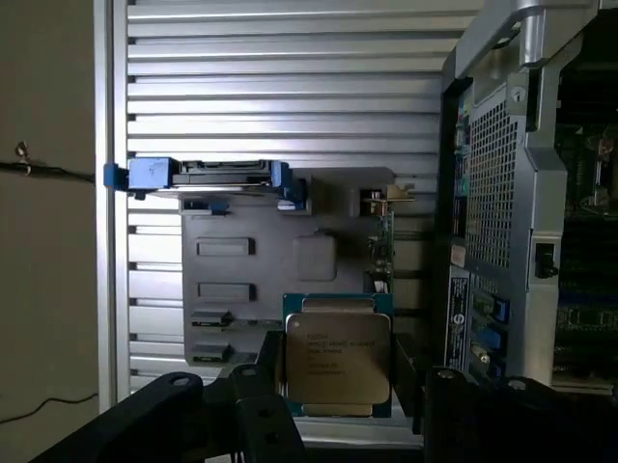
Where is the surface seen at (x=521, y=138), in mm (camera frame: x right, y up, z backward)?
(126, 58, -223)

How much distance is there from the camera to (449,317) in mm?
360

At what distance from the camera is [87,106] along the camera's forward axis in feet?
4.17

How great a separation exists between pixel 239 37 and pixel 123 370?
37.6 centimetres

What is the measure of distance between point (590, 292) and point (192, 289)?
1.266 ft

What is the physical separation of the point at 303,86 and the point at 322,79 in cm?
1.9

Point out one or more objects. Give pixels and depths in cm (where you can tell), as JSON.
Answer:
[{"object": "thin dark cable", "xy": [47, 173]}, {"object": "beige floor", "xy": [43, 289], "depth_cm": 132.6}]

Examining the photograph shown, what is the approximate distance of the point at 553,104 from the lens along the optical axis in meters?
0.22

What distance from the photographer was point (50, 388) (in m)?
1.34

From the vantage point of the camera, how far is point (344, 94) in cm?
37.7

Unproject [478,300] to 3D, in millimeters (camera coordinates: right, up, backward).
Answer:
(142, -54, -315)

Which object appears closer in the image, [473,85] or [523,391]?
[523,391]

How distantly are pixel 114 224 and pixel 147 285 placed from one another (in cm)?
7.7

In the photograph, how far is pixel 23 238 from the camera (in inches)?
52.17

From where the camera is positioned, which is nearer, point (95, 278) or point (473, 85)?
point (473, 85)

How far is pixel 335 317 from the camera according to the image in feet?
0.46

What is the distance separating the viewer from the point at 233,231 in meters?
0.39

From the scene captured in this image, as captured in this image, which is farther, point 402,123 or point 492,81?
point 402,123
